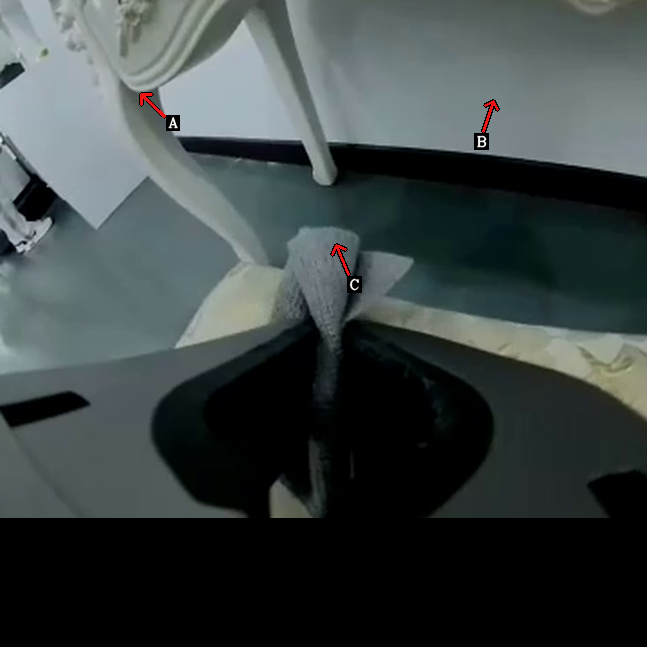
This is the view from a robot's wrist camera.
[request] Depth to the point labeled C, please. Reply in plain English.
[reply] The depth of the point labeled C is 11.2 cm.
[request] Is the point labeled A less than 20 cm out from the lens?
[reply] No
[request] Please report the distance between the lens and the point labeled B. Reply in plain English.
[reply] The camera sees the point labeled B at a depth of 42.4 cm.
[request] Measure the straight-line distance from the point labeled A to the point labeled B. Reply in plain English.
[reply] The estimated distance from the point labeled B to the point labeled A is 61.4 cm.
